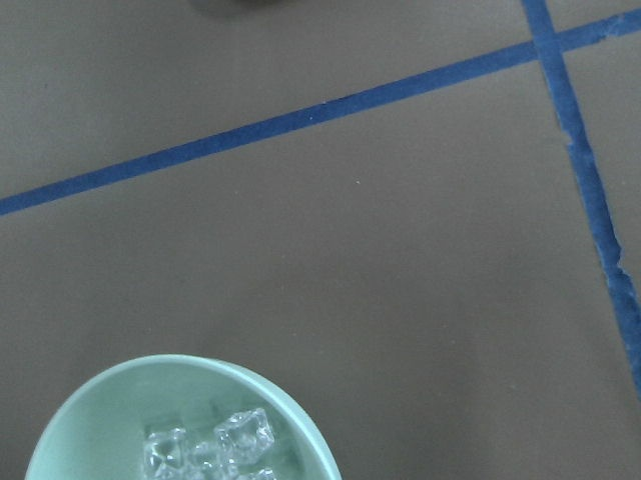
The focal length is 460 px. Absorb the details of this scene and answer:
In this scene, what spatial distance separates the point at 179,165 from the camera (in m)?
0.25

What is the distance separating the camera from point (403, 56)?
0.23 metres

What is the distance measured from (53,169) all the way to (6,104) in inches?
2.25

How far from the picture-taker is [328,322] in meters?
0.22

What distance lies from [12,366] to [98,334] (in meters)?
0.06

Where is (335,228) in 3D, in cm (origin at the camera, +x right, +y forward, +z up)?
(0.7, 22.8, 0.5)

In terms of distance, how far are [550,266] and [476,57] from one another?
0.339ft

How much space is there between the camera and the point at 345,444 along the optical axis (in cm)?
21.7

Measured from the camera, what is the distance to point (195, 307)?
0.791 ft

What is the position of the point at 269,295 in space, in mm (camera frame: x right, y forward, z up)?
(-26, 233, -29)

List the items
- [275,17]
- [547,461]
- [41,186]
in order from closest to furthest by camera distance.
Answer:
[547,461] < [275,17] < [41,186]

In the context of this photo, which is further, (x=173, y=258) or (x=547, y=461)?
(x=173, y=258)

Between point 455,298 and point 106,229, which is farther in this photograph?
point 106,229

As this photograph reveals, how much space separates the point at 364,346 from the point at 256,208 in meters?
0.09

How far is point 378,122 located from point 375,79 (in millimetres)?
22

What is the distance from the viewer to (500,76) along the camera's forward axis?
216 millimetres

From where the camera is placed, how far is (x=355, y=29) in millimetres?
235

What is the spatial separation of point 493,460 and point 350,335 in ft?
0.27

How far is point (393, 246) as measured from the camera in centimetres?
22.1

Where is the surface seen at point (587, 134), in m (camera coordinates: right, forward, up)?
(0.118, 0.205, 0.046)

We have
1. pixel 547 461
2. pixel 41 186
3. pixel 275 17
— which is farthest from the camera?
pixel 41 186

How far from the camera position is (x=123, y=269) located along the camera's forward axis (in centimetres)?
25.3

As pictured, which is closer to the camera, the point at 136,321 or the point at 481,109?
the point at 481,109
